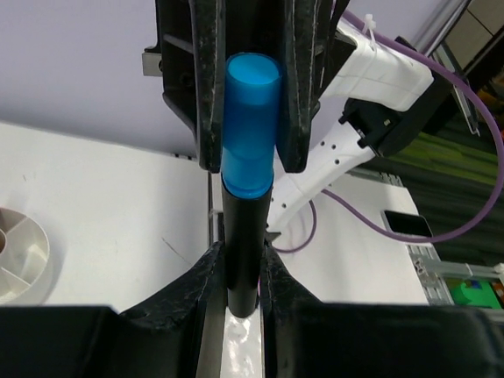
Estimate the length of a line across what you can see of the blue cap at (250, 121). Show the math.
True size ≈ 3.9 cm
Endpoints: (245, 197), (255, 54)
Apparent size = √((255 − 245)² + (197 − 54)²) = 143 px
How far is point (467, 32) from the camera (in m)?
2.68
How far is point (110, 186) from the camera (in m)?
0.66
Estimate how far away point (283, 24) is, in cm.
9.0
